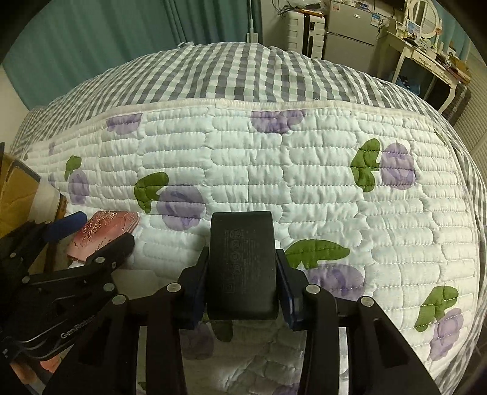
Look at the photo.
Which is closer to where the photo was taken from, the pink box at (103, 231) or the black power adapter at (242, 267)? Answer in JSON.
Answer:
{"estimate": "black power adapter"}
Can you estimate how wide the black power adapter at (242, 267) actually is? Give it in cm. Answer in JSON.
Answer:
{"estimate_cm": 3.7}
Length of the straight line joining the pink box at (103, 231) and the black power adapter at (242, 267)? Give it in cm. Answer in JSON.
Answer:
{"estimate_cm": 13.5}
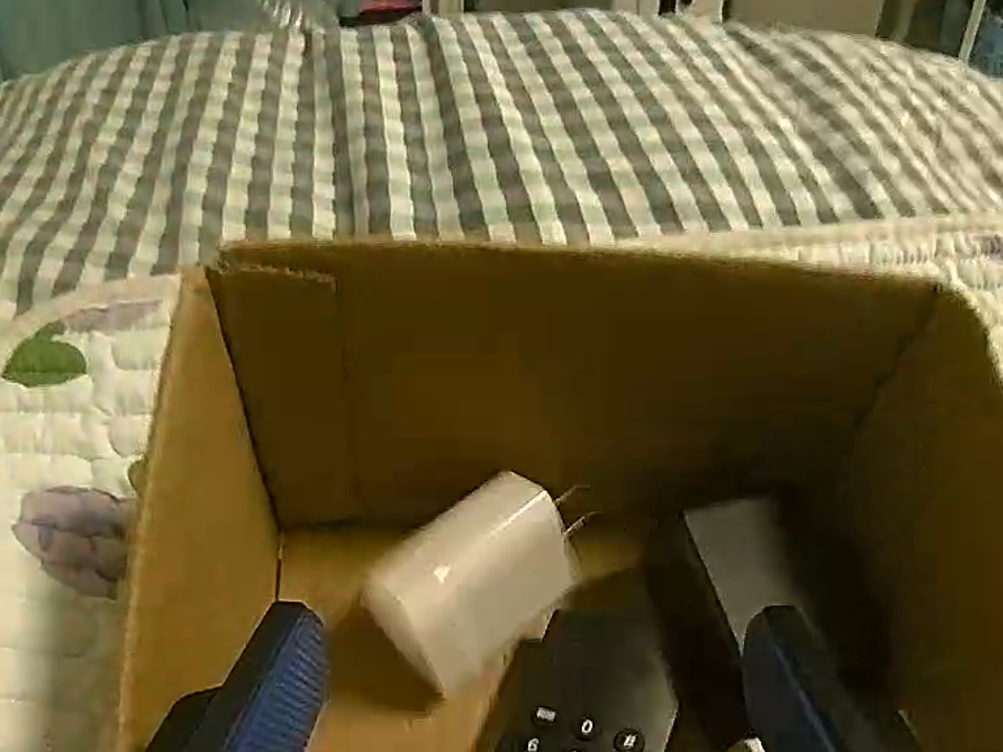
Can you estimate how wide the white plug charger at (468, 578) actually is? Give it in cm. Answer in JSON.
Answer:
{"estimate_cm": 5.8}
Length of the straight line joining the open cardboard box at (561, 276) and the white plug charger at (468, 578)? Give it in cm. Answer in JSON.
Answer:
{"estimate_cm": 8.1}
